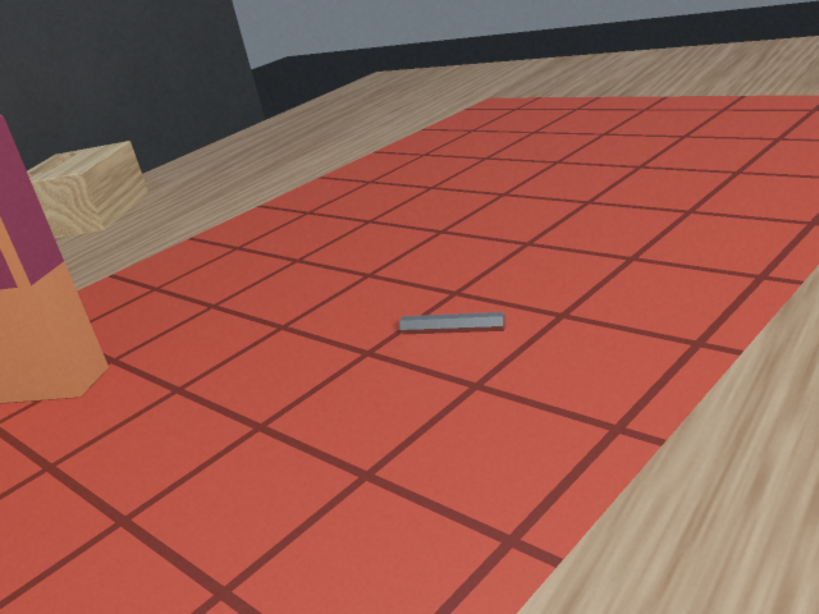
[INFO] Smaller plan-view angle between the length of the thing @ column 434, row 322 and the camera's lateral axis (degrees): 16
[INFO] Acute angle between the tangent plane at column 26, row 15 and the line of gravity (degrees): 0
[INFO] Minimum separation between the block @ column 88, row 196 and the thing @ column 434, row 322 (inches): 9.7
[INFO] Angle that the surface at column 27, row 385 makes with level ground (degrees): 90
